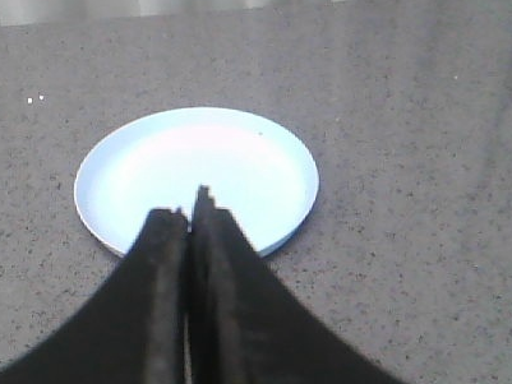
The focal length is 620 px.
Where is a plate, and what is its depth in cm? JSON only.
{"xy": [153, 163], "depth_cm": 52.2}
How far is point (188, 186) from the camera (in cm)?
49.7
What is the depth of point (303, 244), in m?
0.440
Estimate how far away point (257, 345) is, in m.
0.074
